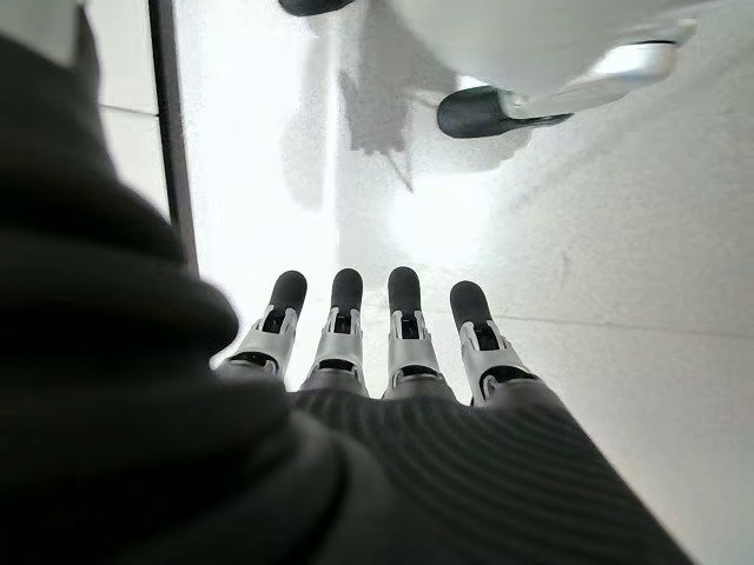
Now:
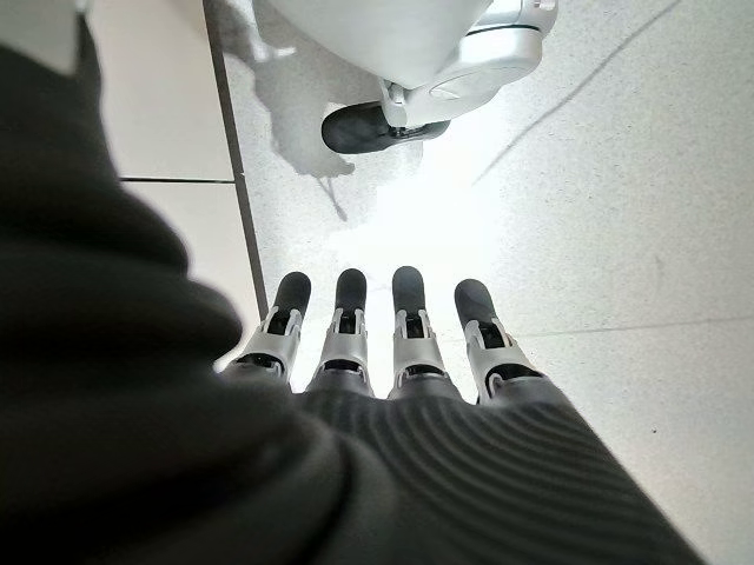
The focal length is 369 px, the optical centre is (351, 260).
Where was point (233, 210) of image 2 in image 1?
[153, 145]
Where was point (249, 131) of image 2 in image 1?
[188, 75]
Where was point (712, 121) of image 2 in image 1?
[640, 124]
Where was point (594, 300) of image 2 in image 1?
[498, 288]
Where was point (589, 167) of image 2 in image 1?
[509, 156]
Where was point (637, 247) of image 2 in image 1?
[546, 242]
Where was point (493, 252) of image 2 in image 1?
[408, 228]
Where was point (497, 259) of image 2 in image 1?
[412, 235]
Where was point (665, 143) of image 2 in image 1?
[587, 140]
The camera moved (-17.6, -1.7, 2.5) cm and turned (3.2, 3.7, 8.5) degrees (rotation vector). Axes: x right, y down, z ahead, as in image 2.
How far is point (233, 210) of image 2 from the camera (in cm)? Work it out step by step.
In image 1: (153, 145)
Lens distortion: small
Without the rotation = (153, 145) rotated by (-3.2, -3.7, -8.5) degrees = (110, 196)
Shift in x = 110 - 233 = -123 px
Pixels from centre = 110 - 351 = -241 px
Depth = (focal length * move right - pixels from centre * move ahead) / shift = (369 * (-17.6) - (-241) * 2.5) / (-123) = (-6494.4 - (-602.5)) / (-123) = -5891.9 / (-123) = 47.9 cm
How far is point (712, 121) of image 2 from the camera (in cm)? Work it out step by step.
In image 1: (640, 124)
Lens distortion: too large to triangulate
Estimated depth: about 54.9 cm
